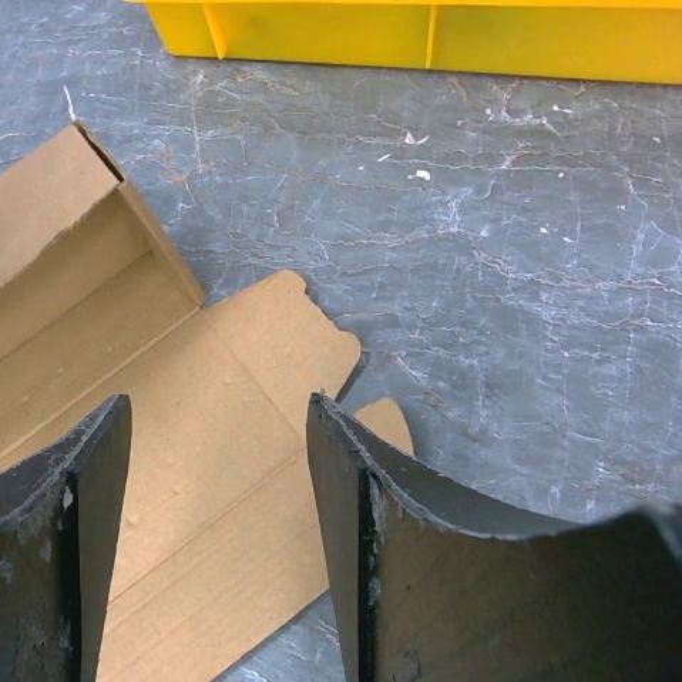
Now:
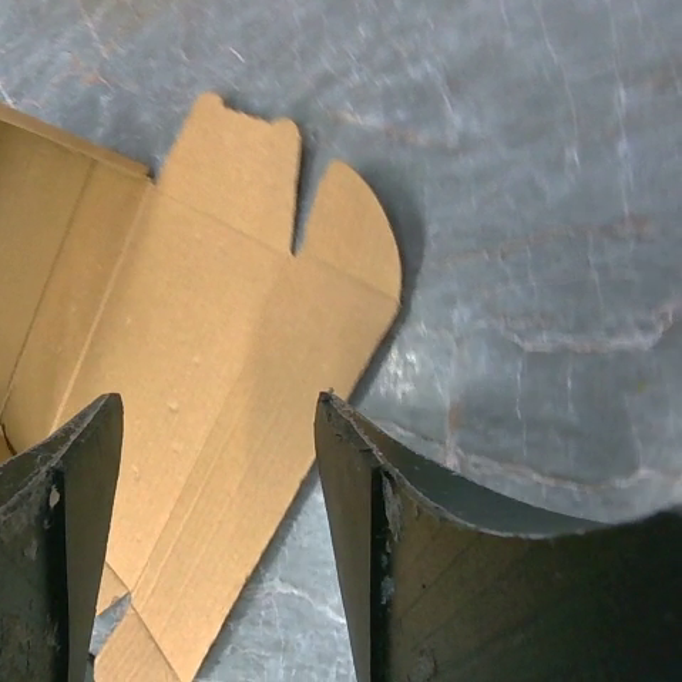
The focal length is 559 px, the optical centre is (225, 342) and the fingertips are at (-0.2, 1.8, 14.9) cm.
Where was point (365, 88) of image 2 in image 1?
[421, 349]
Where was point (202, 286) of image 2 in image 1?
[212, 425]
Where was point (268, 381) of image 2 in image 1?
[243, 544]
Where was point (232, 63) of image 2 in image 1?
[318, 256]
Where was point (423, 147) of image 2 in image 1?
[450, 420]
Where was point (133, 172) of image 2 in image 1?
[192, 291]
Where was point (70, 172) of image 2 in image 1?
[126, 249]
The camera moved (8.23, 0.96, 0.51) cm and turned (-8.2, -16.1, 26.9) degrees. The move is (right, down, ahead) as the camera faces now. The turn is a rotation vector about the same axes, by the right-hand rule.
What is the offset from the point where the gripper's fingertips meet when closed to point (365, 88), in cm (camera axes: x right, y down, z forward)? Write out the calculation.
Same point in image 1: (421, 349)
Lens distortion: small
Corrected for the turn = (421, 349) rotated by (8.2, 16.1, -26.9) degrees = (580, 119)
Parallax in x = 580 − 365 = 215 px
Pixels from centre = 580 − 225 = 355 px
Depth = (focal length × move right − pixels from centre × move ahead) / parallax = (559 × 8.23 − 355 × 0.51) / 215 = (4600.57 − 181.05) / 215 = 4419.52 / 215 = 20.6 cm
Right of the camera = (x − centre x) × depth / focal length = (365 − 225) × 20.6 / 559 = 5.2 cm
Down from the camera = (y − centre y) × depth / focal length = (88 − 342) × 20.6 / 559 = -9.4 cm
Offset = (right, down, depth) − fingertips = (5.2, -9.4, 20.6) − (-0.2, 1.8, 14.9) = (5.4, -11.2, 5.7) cm
Would the fingertips close on that exact spot? no
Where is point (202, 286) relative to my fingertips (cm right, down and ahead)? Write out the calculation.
Same point in image 1: (212, 425)
Lens distortion: small
Corrected for the turn = (212, 425) rotated by (8.2, 16.1, -26.9) degrees = (388, 308)
Parallax in x = 388 − 202 = 186 px
Pixels from centre = 388 − 225 = 163 px
Depth = (focal length × move right − pixels from centre × move ahead) / parallax = (559 × 8.23 − 163 × 0.51) / 186 = (4600.57 − 83.13) / 186 = 4517.44 / 186 = 24.3 cm
Right of the camera = (x − centre x) × depth / focal length = (202 − 225) × 24.3 / 559 = -1.0 cm
Down from the camera = (y − centre y) × depth / focal length = (286 − 342) × 24.3 / 559 = -2.4 cm
Offset = (right, down, depth) − fingertips = (-1.0, -2.4, 24.3) − (-0.2, 1.8, 14.9) = (-0.8, -4.2, 9.4) cm
Would the fingertips close on that exact spot? no
